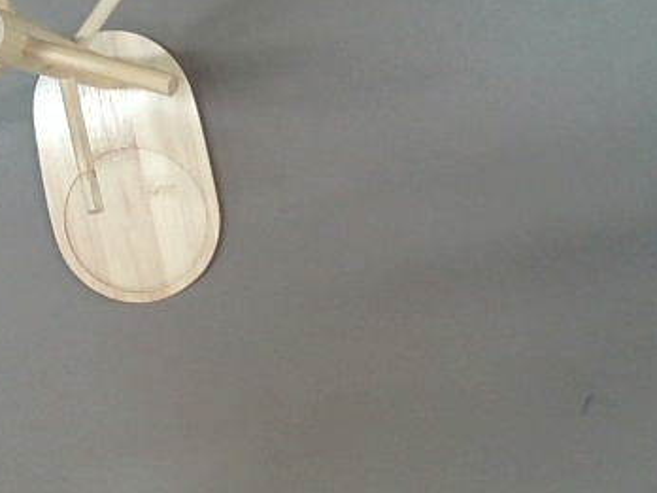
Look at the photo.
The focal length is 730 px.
> What is the depth value of the rack at pixel <114, 165>? [cm]
58.0 cm
> Could you check if the surface at <95, 444> is closer to the camera than 40 cm?
no
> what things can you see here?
a wooden stand with pegs, a grey surface
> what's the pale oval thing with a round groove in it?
a wooden base with pegs above it
> From the surface at <14, 363>, how far is the rack at pixel <114, 165>? [cm]
19.6 cm
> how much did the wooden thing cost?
i can't tell its price from a photo.
